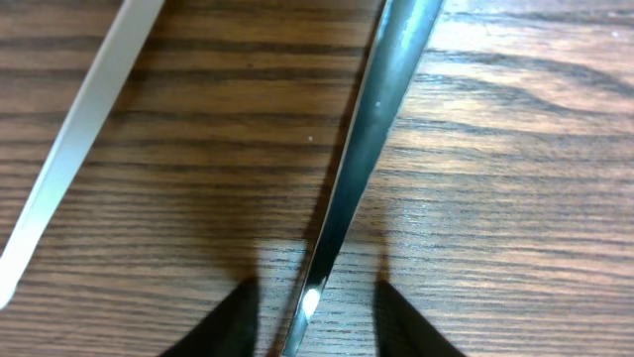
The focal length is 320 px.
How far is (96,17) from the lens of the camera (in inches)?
2.52

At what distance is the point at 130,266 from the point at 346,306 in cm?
6.4

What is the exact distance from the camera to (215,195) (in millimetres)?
81

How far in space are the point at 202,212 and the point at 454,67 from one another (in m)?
0.069

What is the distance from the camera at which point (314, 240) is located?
3.40 inches

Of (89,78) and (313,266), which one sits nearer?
(89,78)

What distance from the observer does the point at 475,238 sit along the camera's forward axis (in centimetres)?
8.5

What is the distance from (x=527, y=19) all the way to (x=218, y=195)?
0.078 meters

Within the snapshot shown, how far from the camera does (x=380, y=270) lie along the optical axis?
3.56 inches

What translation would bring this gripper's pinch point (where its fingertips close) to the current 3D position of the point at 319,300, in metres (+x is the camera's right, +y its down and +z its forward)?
(0.001, 0.002, 0.001)

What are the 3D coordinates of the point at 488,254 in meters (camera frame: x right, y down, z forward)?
(0.047, 0.020, 0.087)

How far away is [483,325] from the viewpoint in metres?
0.099

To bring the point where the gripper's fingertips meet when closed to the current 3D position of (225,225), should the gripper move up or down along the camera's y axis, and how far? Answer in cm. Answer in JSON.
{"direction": "up", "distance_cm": 2.2}

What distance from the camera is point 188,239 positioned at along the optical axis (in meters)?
0.087

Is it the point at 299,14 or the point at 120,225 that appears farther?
the point at 120,225

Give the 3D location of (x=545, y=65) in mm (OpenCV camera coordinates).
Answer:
(47, -24, 66)

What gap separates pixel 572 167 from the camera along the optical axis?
76 mm

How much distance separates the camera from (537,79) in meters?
0.068

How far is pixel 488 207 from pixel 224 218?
0.068m

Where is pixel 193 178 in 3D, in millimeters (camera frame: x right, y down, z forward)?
(-31, 0, 79)

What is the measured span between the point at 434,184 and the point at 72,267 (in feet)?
0.339

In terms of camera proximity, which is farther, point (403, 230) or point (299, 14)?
point (403, 230)

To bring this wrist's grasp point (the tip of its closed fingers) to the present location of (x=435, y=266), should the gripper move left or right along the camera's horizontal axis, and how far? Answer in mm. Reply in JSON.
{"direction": "right", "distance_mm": 34}

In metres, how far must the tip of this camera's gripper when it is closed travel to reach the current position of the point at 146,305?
0.052
